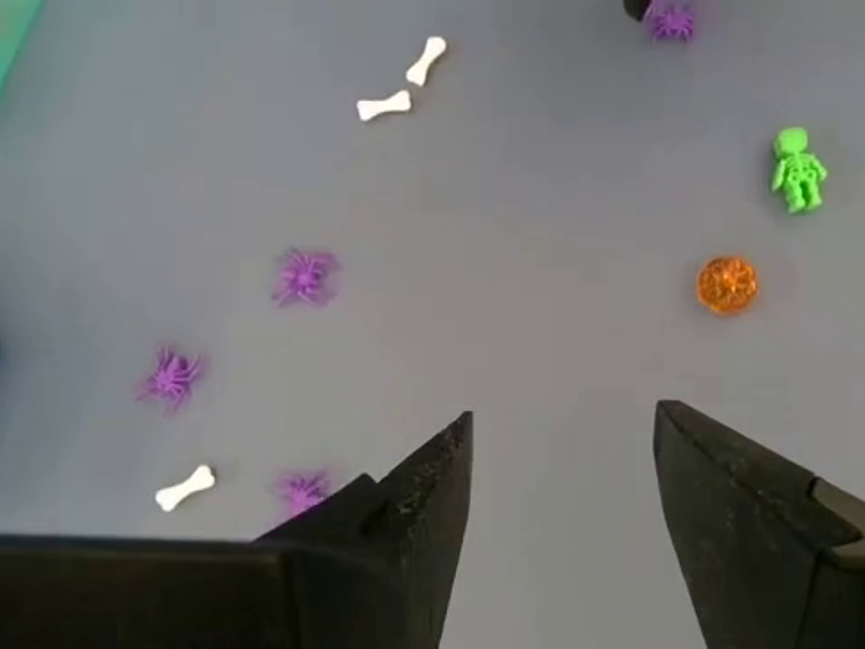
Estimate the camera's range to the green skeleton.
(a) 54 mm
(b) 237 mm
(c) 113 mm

b

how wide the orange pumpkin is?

23 mm

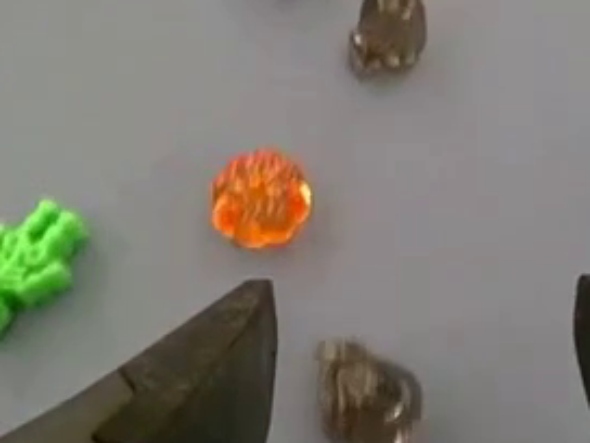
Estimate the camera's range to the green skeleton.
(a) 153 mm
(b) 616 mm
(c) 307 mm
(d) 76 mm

a

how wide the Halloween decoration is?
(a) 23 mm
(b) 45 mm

a

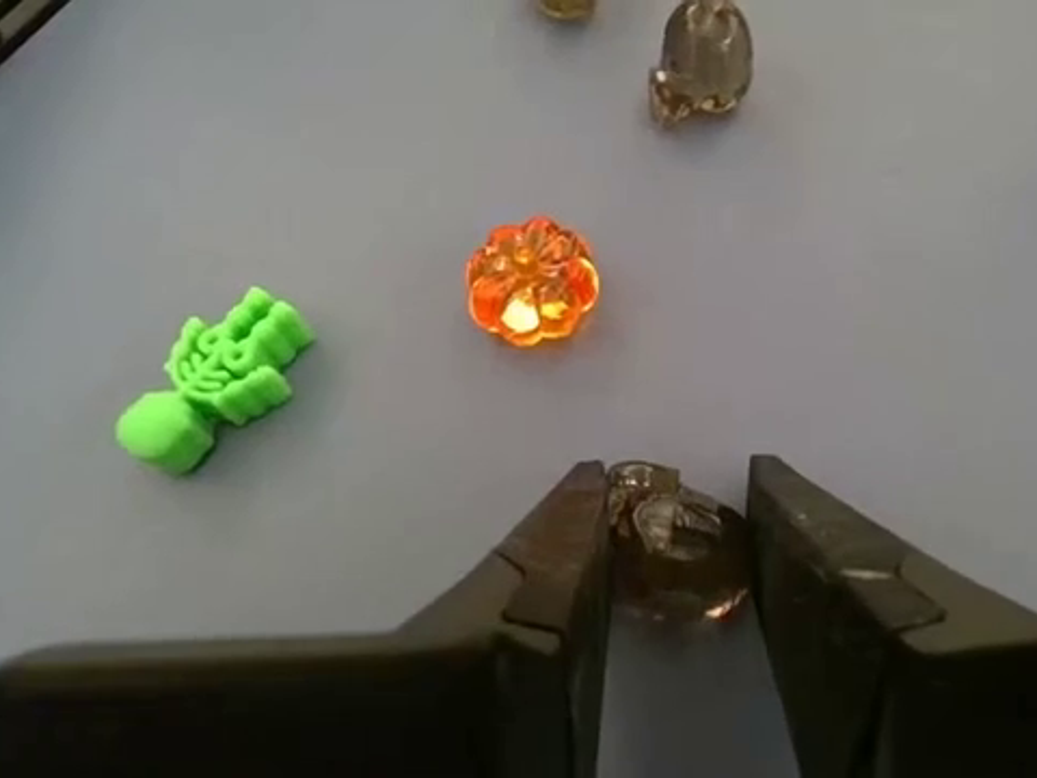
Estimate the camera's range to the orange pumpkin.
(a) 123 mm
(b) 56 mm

a

